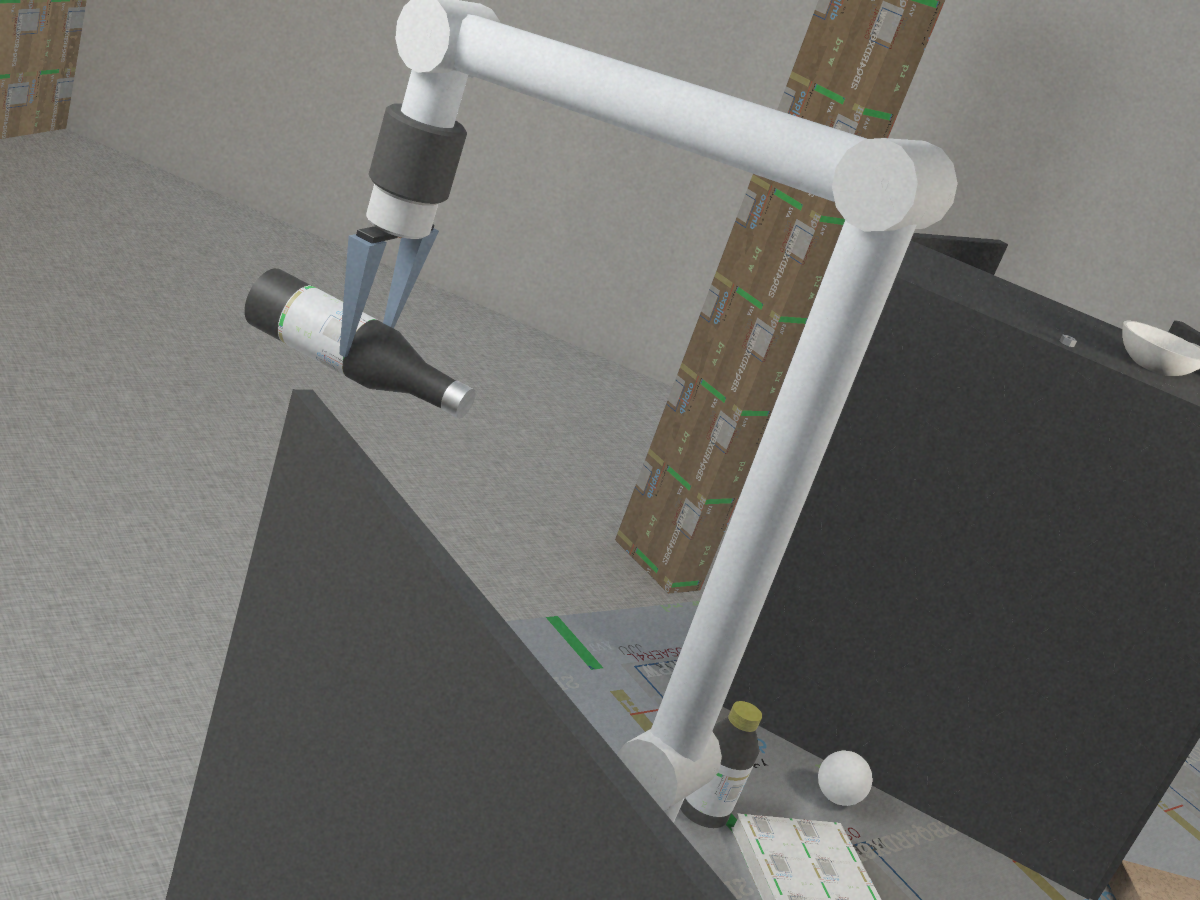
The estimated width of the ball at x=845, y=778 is 0.06 m.
